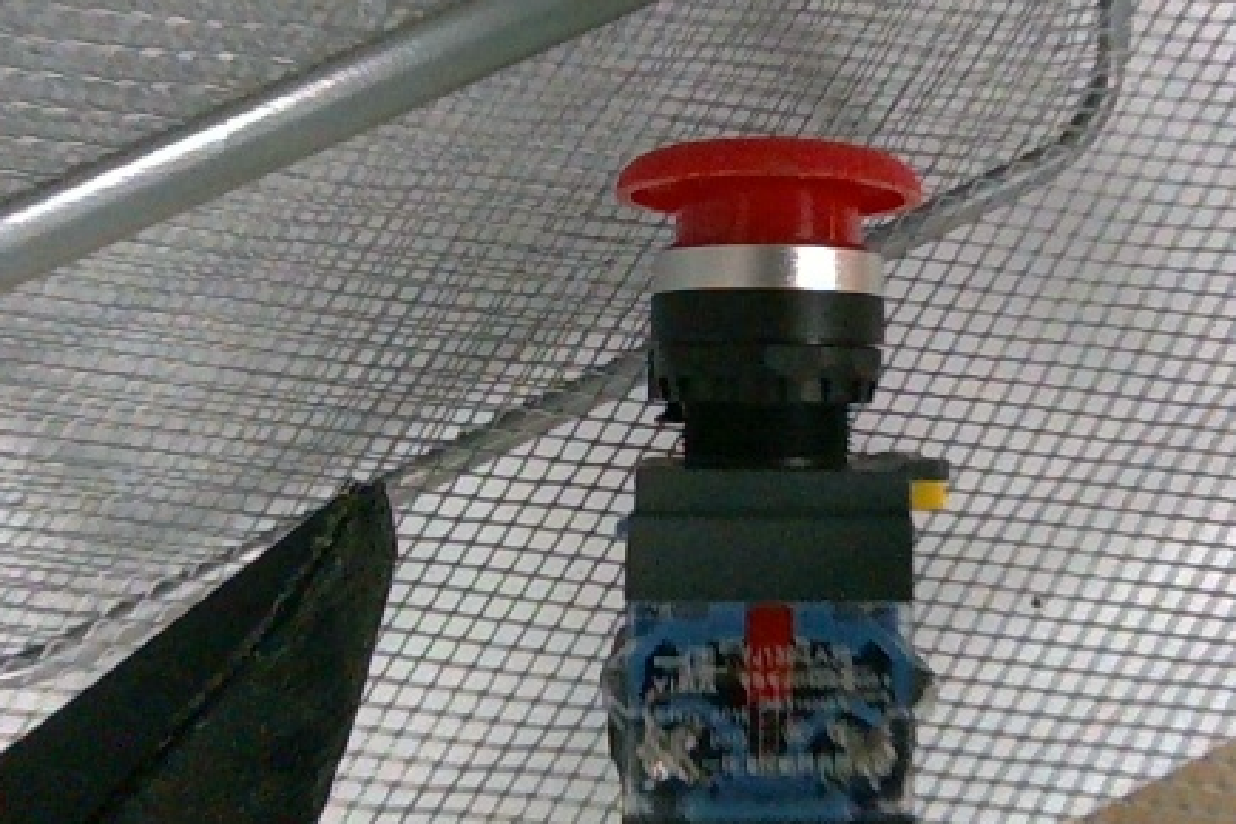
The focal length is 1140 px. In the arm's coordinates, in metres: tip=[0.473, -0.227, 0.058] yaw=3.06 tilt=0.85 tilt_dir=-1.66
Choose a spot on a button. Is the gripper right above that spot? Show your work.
Button: pixel (760, 529)
Going straight down, the gripper lands at: (809, 527)
Offset right in the image ≈ -0.005 m
Offset up in the image ≈ 0.000 m
Image right, in the arm's axes = (cos(yaw), sin(yaw)) = (cos(3.06), sin(3.06)) = (-0.997, 0.082)
Image up, in the arm's axes = (-sin(yaw), cos(yaw)) = (-0.082, -0.997)
Move = offset right × image right + offset up × image up = -0.005 × (-0.997, 0.082) + 0.000 × (-0.082, -0.997) = (0.005, 0.000) m
Target = tip + move = (0.473, -0.227) + (0.005, 0.000) = (0.478, -0.227) m
Distance to move = √(0.005² + 0.000²) = 0.005 m
Lined up (within 0.02 m)? 0.005 < 0.02, so yes
